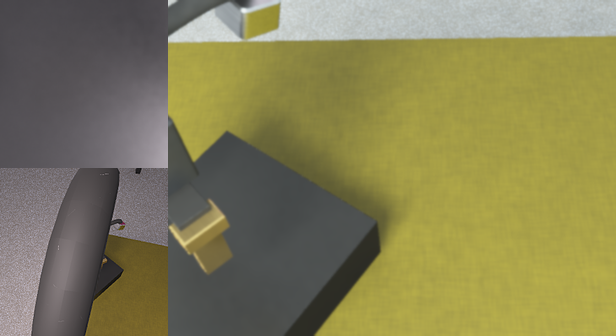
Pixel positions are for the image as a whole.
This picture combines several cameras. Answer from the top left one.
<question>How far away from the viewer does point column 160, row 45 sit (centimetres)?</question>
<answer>around 18.7 cm</answer>
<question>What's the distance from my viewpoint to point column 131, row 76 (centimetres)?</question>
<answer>around 19.4 cm</answer>
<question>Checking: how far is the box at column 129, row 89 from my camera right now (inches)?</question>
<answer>around 7.7 in</answer>
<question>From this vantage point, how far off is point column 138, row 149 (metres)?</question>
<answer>around 0.208 m</answer>
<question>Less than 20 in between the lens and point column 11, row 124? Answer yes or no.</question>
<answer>yes</answer>
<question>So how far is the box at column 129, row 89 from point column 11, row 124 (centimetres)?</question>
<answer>around 7.3 cm</answer>
